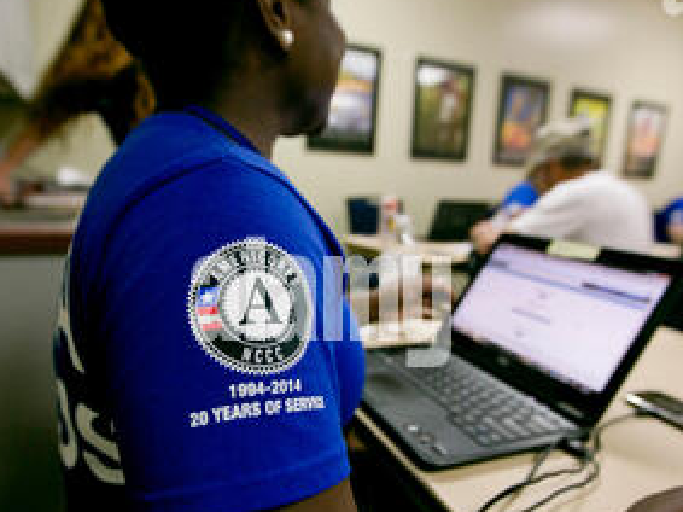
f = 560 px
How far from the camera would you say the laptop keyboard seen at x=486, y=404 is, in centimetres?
That's 62.6 centimetres.

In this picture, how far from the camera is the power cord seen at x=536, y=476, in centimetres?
52.8 centimetres, roughly.

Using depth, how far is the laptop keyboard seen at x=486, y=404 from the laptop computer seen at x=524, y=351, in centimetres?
Roughly 9.0 centimetres in a straight line.

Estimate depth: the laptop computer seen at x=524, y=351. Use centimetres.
Roughly 66.5 centimetres from the viewpoint.

